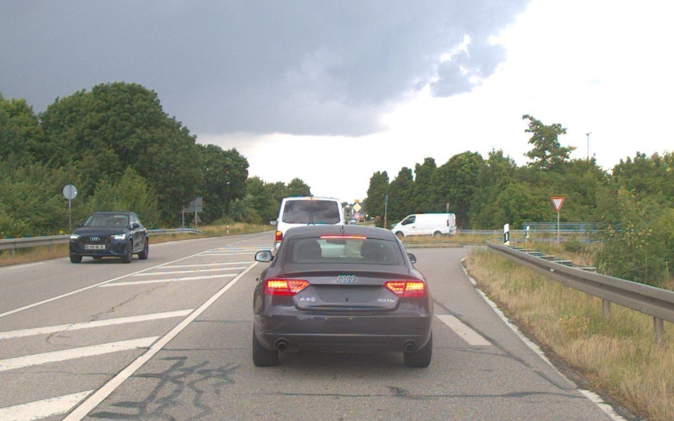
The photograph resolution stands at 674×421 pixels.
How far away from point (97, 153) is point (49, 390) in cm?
6573

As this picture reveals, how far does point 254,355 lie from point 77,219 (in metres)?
29.6

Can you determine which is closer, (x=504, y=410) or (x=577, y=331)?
(x=504, y=410)

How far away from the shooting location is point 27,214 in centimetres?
3468

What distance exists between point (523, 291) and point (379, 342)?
7879 mm

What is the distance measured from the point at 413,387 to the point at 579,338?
287cm

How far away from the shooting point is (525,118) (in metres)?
75.9

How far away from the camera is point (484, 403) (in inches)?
284

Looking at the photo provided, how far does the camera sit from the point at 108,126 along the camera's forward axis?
2802 inches

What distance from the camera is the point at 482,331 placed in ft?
38.9

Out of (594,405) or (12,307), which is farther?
(12,307)

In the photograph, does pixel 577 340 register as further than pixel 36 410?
Yes

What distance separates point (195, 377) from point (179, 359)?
0.98 meters

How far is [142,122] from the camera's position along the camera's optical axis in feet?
232

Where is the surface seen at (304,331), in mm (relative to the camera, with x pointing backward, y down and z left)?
(-8075, 1070, 298)

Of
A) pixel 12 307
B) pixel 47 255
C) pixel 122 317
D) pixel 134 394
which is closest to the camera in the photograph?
pixel 134 394

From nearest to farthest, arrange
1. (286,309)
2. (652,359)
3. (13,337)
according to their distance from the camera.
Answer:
1. (286,309)
2. (652,359)
3. (13,337)

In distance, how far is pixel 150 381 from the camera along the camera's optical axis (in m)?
8.01

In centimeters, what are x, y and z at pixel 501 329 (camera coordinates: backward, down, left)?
(-1193, 155, -225)

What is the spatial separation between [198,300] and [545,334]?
7.06m

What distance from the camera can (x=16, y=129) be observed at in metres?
64.6

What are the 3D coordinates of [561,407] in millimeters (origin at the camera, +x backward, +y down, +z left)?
(-7141, 1536, -1838)

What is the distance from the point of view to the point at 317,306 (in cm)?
803
